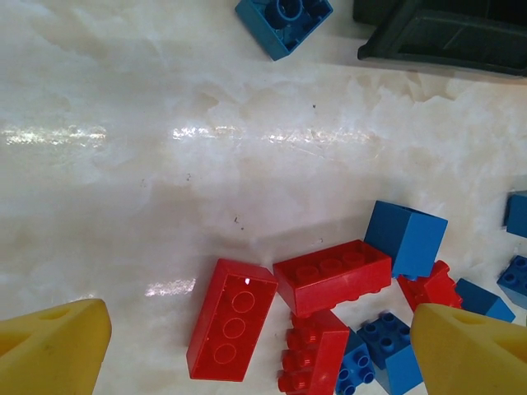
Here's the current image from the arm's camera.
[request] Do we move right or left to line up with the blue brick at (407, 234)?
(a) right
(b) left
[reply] a
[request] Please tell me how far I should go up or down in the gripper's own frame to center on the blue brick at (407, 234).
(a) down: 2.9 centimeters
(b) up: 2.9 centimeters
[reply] a
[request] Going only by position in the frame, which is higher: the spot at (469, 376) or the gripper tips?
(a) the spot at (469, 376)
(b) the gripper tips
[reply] b
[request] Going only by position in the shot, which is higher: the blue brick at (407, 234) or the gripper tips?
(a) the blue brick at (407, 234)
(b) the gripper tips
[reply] a
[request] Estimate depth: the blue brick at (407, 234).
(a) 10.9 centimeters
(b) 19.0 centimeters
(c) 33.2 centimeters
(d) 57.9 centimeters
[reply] b
